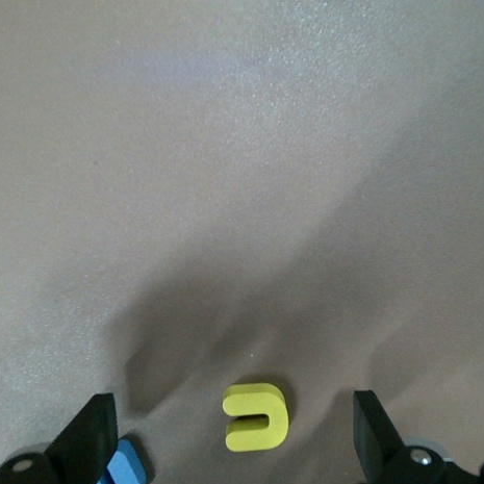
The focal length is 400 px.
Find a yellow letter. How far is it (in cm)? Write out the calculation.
Location: (257, 415)
Endpoints: (253, 383), (259, 450)
Size in pixels = sqrt((259 - 253)**2 + (450 - 383)**2) = 67 px
Physical size ~ 2.5 cm
Distance = focal length * physical size / size in pixels = 400 * 2.5 / 67 = 14.9 cm
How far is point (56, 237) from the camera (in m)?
0.147
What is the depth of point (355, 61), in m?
0.142
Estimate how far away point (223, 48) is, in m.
0.141
